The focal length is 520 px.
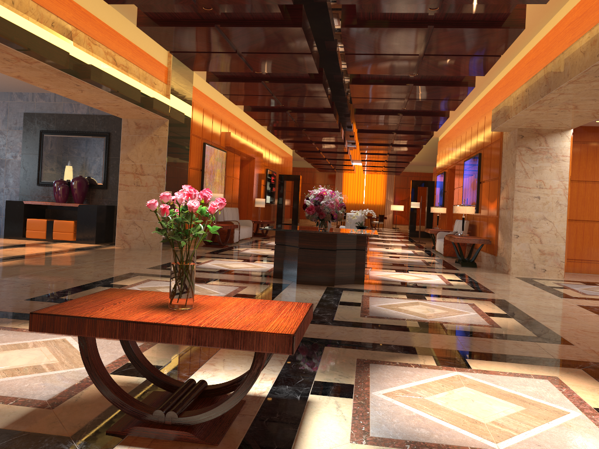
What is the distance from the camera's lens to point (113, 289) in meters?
2.91

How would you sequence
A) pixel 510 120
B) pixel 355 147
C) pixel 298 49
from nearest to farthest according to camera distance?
pixel 298 49, pixel 510 120, pixel 355 147

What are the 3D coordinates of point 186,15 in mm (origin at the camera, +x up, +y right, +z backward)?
(2359, -1410, -6489)

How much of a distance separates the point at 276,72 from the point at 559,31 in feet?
14.6

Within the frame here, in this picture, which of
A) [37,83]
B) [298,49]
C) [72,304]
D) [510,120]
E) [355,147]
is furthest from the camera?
[355,147]

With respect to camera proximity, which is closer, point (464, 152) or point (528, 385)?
point (528, 385)

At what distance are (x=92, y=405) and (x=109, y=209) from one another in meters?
9.86

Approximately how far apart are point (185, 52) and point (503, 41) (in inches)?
176

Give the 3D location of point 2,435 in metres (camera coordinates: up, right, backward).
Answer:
(-1.00, -1.28, -2.23)

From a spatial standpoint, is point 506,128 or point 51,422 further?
point 506,128

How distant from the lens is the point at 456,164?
16.0 meters

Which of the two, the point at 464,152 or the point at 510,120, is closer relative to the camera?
the point at 510,120

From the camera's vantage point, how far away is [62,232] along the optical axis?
11.4 metres

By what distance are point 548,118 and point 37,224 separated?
34.5ft

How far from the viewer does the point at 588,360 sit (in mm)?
3950

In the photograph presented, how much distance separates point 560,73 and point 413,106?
14.4 ft

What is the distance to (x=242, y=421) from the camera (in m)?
2.51

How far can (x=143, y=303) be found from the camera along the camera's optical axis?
2.58 m

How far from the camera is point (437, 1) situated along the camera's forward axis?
18.0 ft

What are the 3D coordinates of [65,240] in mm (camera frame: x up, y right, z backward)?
(-811, -5160, -11417)

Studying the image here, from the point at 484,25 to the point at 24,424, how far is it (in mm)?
5984

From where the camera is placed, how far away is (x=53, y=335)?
387 centimetres

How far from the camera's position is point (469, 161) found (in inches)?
539
